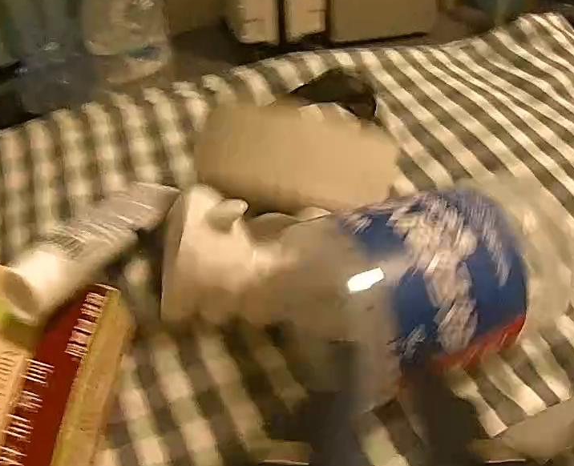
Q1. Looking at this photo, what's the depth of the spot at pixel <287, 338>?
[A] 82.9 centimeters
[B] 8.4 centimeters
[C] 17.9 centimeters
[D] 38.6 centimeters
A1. C

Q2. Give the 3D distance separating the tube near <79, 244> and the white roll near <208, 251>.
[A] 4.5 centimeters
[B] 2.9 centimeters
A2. A

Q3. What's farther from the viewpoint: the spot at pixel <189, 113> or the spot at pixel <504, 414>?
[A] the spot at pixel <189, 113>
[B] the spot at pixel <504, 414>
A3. A

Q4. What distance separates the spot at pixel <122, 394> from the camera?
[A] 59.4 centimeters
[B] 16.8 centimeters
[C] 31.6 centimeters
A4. B

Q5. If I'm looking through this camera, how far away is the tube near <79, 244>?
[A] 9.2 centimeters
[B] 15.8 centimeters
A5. B

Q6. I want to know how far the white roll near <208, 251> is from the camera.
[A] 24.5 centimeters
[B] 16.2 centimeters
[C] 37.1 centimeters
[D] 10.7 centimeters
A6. B

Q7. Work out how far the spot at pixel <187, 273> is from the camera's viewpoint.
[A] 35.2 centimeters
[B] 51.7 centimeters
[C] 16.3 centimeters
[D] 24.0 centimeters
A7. C

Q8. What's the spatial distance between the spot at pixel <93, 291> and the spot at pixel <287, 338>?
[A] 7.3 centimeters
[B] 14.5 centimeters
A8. A

